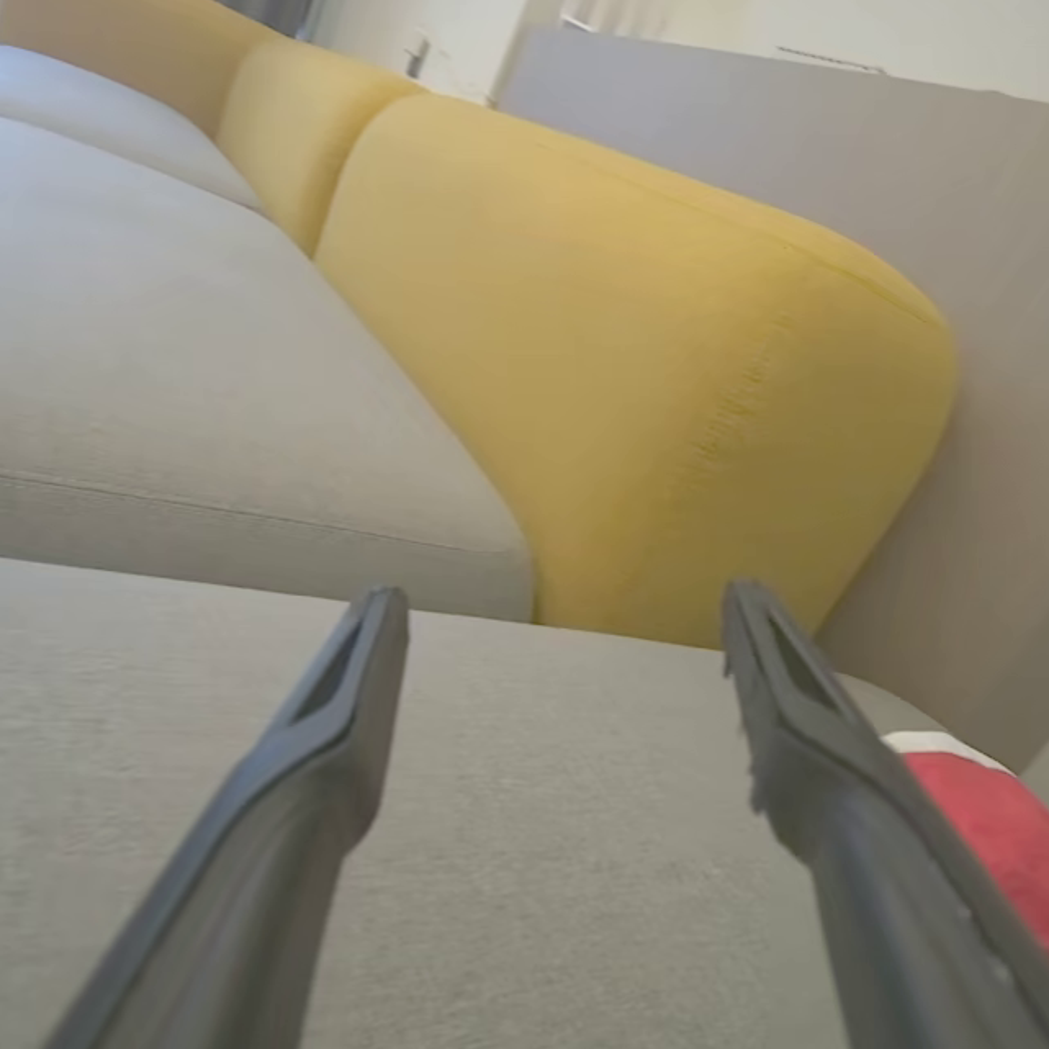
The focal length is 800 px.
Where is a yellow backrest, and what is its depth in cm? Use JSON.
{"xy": [671, 354], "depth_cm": 66.9}
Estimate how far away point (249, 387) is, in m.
0.632
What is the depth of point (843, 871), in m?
0.071
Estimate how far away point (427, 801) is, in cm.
29.9
